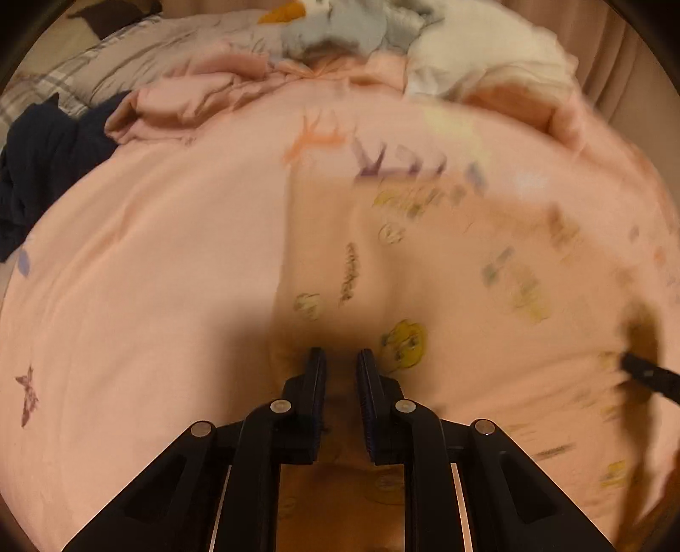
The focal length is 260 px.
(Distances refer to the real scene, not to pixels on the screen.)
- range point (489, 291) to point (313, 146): 16.7 cm
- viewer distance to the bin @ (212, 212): Not visible
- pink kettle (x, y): No pink kettle visible
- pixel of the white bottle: White bottle not found
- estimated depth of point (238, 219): 14.7 cm
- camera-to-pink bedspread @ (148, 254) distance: 13.0 cm
